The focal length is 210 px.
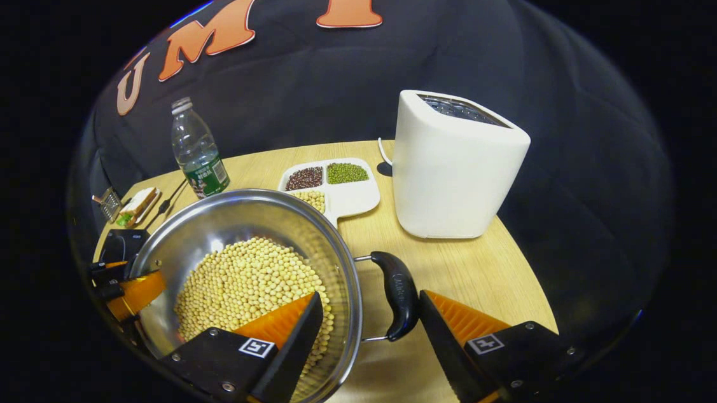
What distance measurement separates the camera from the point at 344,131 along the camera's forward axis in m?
0.527

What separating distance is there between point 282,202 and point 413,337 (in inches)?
7.71

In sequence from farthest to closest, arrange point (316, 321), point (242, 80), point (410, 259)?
point (242, 80)
point (410, 259)
point (316, 321)

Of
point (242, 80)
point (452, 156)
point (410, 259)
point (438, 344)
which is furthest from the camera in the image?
point (242, 80)

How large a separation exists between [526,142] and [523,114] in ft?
1.674

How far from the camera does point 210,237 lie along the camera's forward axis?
8.28 inches

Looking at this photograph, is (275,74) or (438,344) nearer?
(438,344)

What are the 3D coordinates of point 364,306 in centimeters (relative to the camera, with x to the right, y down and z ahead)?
(0.5, 11.3, 17.1)

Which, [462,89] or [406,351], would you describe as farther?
[462,89]

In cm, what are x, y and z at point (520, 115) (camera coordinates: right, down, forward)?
(49.2, -31.0, 42.5)

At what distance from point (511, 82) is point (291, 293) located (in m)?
0.760

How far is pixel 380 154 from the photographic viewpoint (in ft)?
1.443

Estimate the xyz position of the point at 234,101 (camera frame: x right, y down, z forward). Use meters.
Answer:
(-0.339, -0.311, 0.414)

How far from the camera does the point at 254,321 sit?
0.298 ft

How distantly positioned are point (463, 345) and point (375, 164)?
375mm

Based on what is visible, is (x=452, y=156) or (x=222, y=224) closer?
(x=452, y=156)

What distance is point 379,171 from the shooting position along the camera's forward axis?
37.3cm

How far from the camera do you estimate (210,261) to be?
0.198 m

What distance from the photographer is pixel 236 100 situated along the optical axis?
0.413 meters

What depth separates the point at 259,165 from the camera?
0.431 metres

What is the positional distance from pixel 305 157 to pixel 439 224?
0.352m

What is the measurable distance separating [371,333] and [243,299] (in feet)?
0.438

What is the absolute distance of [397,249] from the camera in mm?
225
